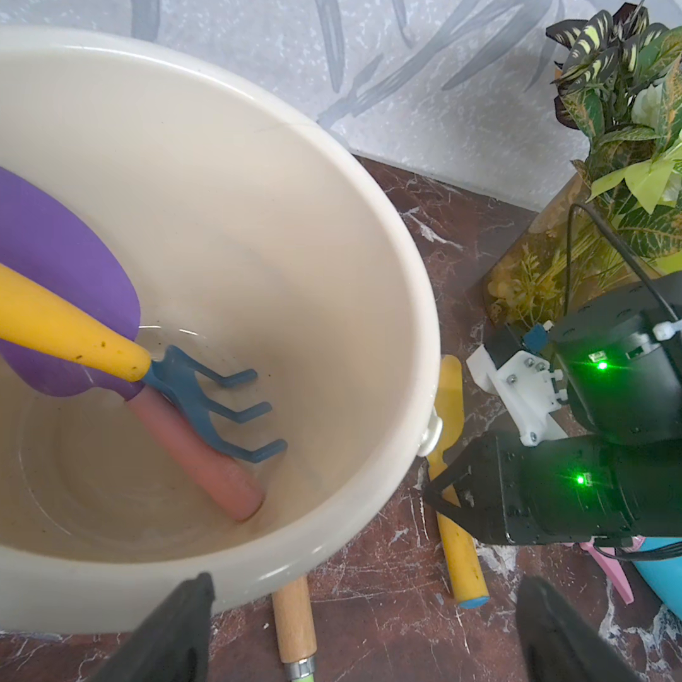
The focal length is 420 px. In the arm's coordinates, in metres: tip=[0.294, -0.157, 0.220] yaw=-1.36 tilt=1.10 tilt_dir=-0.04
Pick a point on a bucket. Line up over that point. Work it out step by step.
Bucket: at (228, 183)
Where the gripper would land: (209, 633)
Error right in the picture: about -0.048 m, after correcting for the viewing angle (in raw pixels, the point is right of the landing spot)
Error up in the picture: about 0.194 m
Picture right, in the arm's axes = (cos(yaw), sin(yaw)) = (cos(-1.36), sin(-1.36)) = (0.209, -0.978)
Picture up, in the arm's axes = (-sin(yaw), cos(yaw)) = (0.978, 0.209)
Move = error right * picture right + error up * picture up = -0.048 * (0.209, -0.978) + 0.194 * (0.978, 0.209) = (0.180, 0.087) m
Target = tip + move = (0.294, -0.157) + (0.180, 0.087) = (0.474, -0.070) m
Distance to move = sqrt(0.180^2 + 0.087^2) = 0.200 m
Lined up to begin with (within 0.02 m)? 0.200 >= 0.02, so no
